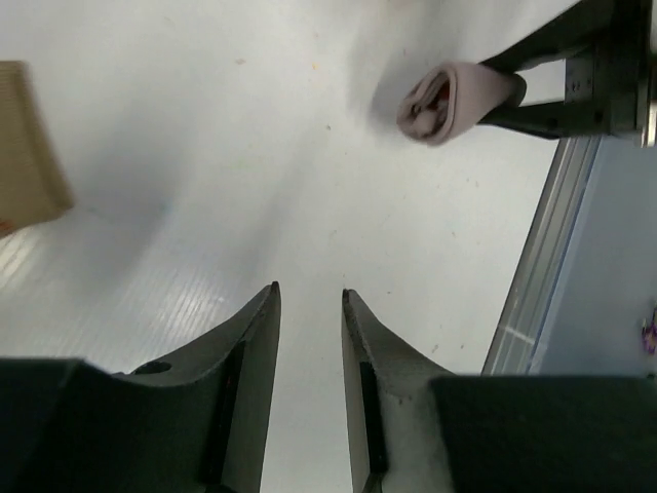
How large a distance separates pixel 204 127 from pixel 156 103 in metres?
0.029

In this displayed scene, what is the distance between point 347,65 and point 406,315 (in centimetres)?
21.0

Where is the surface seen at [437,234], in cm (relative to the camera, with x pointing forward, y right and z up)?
(36.8, 10.1, 1.3)

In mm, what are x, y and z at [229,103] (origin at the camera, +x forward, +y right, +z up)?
(250, -61, 91)

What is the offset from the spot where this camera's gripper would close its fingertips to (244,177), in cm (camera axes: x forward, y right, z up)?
(11.0, -4.7, 6.4)

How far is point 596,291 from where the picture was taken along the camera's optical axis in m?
0.559

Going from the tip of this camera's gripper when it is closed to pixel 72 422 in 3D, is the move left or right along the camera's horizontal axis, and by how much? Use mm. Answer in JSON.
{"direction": "left", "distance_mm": 16}

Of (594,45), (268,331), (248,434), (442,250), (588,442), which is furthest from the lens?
(442,250)

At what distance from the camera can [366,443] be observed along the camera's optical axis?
0.183 ft

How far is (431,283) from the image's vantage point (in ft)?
1.206

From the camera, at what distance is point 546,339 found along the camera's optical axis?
48.6 cm

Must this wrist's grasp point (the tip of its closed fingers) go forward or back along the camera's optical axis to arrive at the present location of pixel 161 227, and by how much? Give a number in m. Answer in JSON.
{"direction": "forward", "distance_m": 0.083}

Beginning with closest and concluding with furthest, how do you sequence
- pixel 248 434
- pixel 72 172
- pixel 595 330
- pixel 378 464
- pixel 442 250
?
pixel 378 464 → pixel 248 434 → pixel 72 172 → pixel 442 250 → pixel 595 330

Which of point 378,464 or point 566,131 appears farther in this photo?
point 566,131

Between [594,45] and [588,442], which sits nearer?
[588,442]

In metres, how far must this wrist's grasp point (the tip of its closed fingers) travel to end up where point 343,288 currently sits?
0.163

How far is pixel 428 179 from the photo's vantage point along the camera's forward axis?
1.168 ft

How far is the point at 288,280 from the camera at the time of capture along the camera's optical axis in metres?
0.283

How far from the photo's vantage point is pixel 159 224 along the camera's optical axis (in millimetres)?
232

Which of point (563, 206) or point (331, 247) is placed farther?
point (563, 206)

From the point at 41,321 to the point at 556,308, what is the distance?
1.715ft

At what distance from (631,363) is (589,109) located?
24.08 inches

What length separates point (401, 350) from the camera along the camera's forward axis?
3.50 inches

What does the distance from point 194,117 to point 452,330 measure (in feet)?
0.971

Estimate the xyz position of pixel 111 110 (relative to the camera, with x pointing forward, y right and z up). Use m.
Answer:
(0.214, -0.116, 0.074)

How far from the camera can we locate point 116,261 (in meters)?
0.220

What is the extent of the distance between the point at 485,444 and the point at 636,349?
2.658ft
